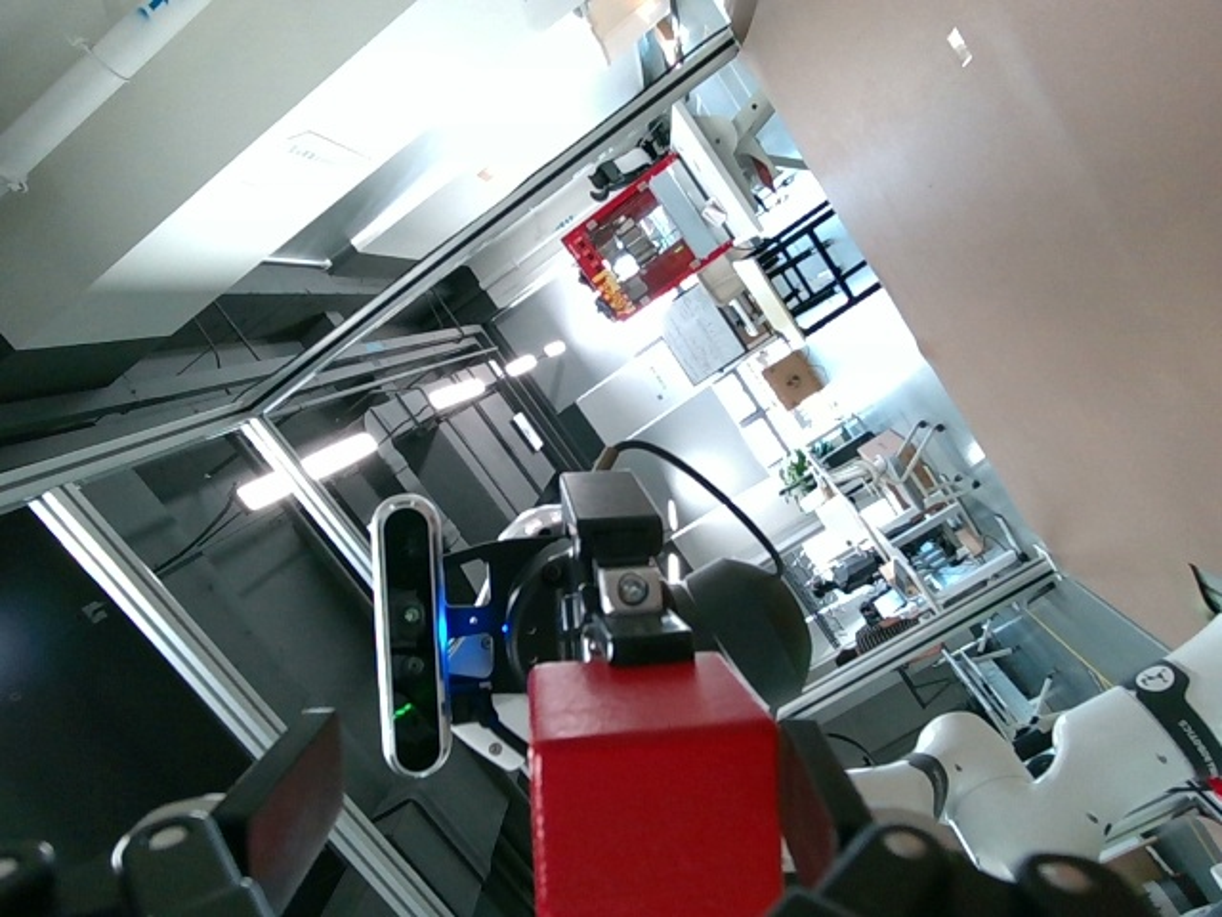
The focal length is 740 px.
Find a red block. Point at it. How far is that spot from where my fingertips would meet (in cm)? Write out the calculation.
Where the fingertips would meet: pixel (567, 730), depth ≈ 16.4 cm
Red block: pixel (652, 755), depth ≈ 14.3 cm
Ahead = object depth - fingertip depth = 14.3 - 16.4 = -2.1 cm
Right of the fingertips ≈ 1.8 cm
Down from the fingertips ≈ -0.3 cm
Total distance = √(ahead² + right² + down²) = √((-2.1)² + 1.8² + (-0.3)²) = 2.8 cm
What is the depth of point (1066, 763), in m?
0.81
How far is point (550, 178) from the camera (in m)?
1.52
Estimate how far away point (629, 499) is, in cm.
23.2
